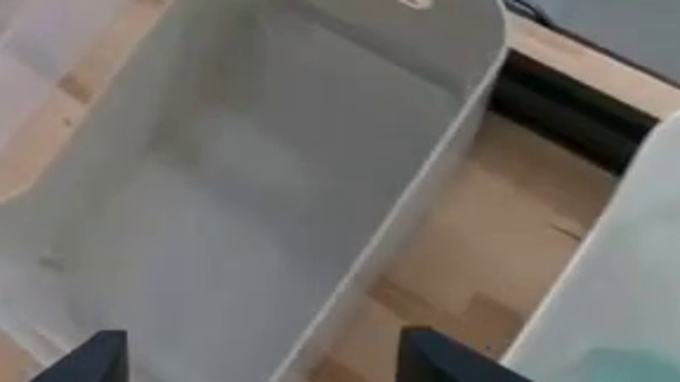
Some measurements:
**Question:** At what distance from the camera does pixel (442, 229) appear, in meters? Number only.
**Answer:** 0.34

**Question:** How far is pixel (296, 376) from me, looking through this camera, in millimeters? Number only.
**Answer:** 276

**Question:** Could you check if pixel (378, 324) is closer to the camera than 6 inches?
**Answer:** no

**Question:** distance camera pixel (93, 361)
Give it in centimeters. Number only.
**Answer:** 9

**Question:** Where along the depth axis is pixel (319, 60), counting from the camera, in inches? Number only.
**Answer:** 14

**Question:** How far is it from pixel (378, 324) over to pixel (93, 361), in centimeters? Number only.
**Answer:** 24

